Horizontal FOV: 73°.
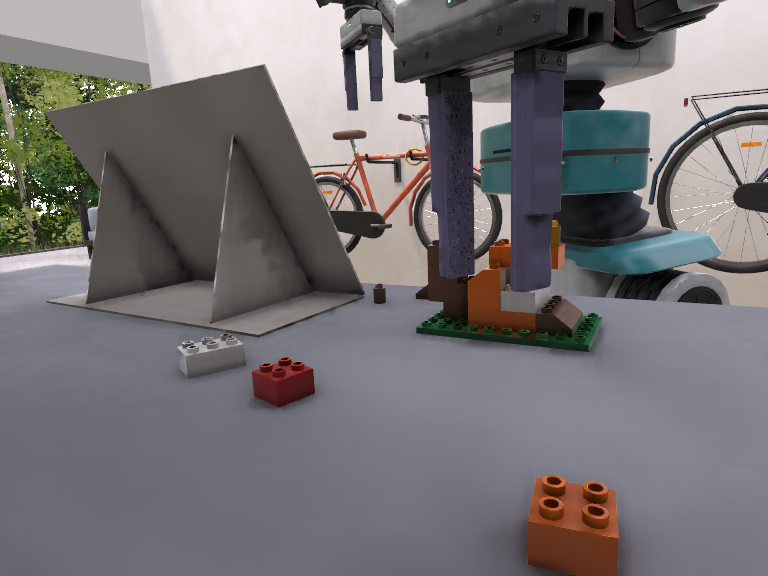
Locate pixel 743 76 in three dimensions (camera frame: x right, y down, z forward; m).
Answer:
(1.671, -0.983, 2.415)

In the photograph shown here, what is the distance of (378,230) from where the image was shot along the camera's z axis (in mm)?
3031

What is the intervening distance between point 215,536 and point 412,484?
0.094 m

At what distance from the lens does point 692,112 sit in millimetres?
2536

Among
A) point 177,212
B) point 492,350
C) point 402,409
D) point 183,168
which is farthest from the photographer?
point 177,212

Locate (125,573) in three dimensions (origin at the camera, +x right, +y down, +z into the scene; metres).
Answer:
(-0.103, 0.114, 0.207)

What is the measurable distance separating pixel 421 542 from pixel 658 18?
0.647 m

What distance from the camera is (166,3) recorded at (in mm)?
4003

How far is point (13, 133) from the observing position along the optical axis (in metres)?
9.311

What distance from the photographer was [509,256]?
48.5 centimetres

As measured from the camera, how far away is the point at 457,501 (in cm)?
24.3

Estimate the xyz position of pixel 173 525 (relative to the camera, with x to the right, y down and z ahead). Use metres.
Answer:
(-0.095, 0.108, 0.235)

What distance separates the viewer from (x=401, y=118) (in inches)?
102.54

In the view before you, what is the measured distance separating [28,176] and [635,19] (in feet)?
42.007

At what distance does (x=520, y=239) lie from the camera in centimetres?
29.1

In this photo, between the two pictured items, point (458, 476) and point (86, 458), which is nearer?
point (458, 476)

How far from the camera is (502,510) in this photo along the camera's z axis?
0.235 metres

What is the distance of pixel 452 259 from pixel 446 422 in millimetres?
105

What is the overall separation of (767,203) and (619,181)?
1.849 metres

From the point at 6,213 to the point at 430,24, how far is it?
38.402ft

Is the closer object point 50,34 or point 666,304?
point 666,304

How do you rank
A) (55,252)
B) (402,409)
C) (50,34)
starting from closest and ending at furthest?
(402,409)
(50,34)
(55,252)

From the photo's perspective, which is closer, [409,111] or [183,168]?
[183,168]
